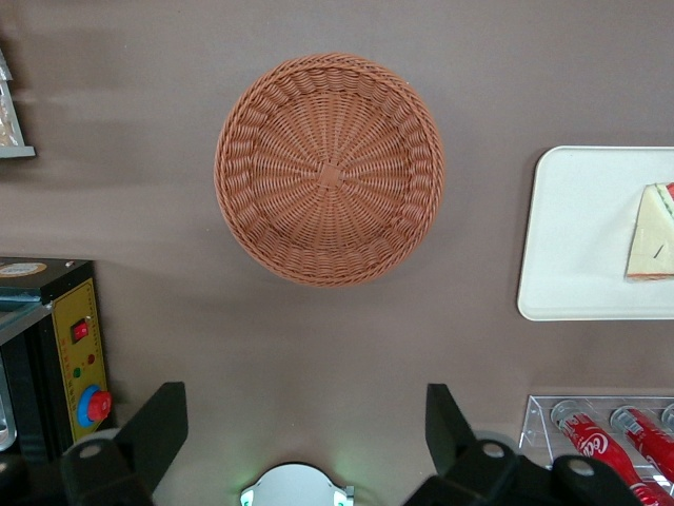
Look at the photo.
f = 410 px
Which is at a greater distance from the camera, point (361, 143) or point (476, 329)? Point (476, 329)
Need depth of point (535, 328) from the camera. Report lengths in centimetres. Around 65 cm
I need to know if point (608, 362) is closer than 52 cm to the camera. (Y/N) N
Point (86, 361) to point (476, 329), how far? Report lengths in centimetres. Around 59 cm
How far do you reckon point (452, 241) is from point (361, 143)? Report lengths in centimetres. Around 20 cm
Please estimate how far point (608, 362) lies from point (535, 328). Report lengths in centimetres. Around 15 cm
